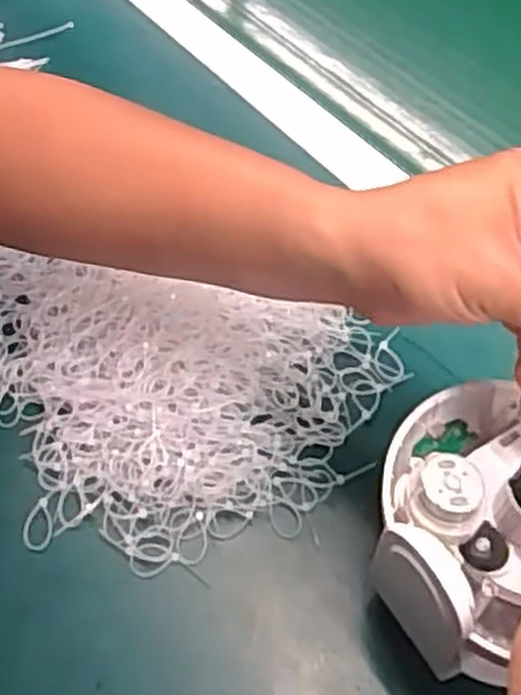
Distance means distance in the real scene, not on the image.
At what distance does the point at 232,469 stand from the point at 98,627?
97 millimetres

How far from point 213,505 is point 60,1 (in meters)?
0.50

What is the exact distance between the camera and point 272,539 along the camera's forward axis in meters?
0.43

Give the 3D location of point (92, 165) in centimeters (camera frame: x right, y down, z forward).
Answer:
(-8.1, -8.7, 37.4)

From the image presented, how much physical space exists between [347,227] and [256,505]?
16.8 cm

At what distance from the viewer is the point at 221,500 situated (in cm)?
43.4

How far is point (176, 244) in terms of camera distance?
36.7 centimetres

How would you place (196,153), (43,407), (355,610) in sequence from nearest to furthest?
1. (196,153)
2. (355,610)
3. (43,407)

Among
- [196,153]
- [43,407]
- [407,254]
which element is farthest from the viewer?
[43,407]

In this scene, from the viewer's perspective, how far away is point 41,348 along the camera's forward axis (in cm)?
47.0

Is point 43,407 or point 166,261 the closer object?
point 166,261

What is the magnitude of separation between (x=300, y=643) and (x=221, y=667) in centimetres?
3.8

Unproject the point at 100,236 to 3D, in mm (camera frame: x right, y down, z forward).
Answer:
(-77, -53, 380)

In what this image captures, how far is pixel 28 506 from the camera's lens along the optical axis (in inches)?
17.16

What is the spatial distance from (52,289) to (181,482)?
0.14 meters

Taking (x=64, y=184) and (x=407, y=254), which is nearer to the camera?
(x=407, y=254)

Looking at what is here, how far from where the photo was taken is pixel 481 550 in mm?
359

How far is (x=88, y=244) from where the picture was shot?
392 millimetres

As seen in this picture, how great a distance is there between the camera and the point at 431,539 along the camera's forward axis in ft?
1.13

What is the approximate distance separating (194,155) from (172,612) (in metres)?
0.22

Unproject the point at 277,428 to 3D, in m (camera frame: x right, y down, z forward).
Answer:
(0.007, 0.041, 0.454)

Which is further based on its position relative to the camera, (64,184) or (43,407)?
(43,407)

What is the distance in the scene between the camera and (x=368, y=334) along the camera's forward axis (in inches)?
19.29
